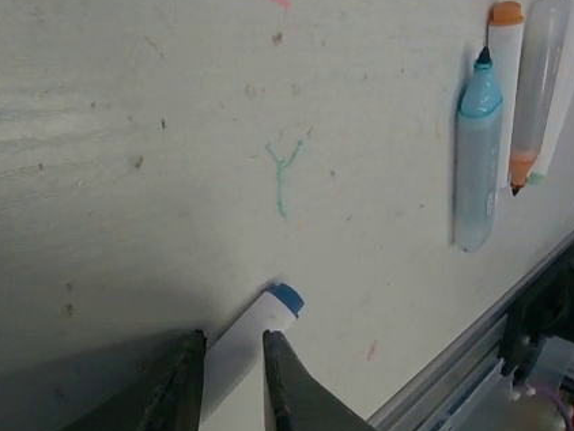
Query: Estimate the camera's range to the surface at x=181, y=294. [centimetres] Number only.
Result: 14.0
Query: How far is the surface at x=411, y=180 from where the picture was taken, in centimetres? Number only.
Result: 22.2
Query: please estimate depth for the surface at x=380, y=135
[centimetres] Number only.
Result: 19.2
Query: How far does the surface at x=540, y=284 lie from the point of view of this shot, in centimetres? Number only.
Result: 43.5
Query: Which one is deeper in the image, the surface at x=181, y=371 or the surface at x=537, y=166?
Result: surface at x=537, y=166
